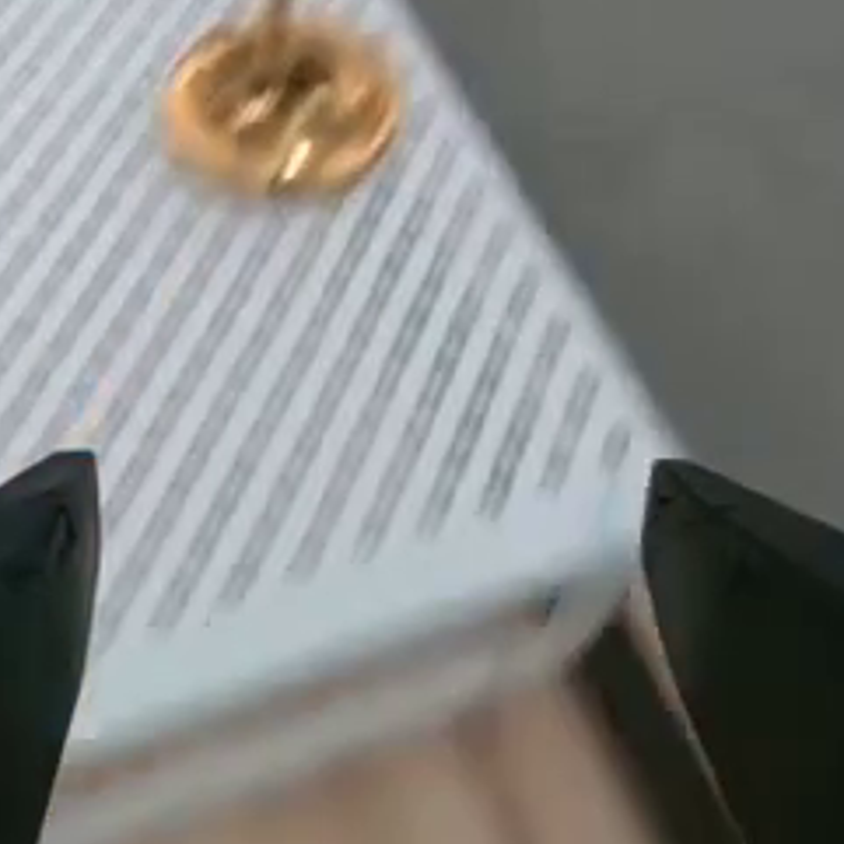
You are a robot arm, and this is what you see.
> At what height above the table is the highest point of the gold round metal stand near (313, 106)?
~156 mm
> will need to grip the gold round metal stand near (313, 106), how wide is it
~43 mm
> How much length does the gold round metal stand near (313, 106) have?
~66 mm
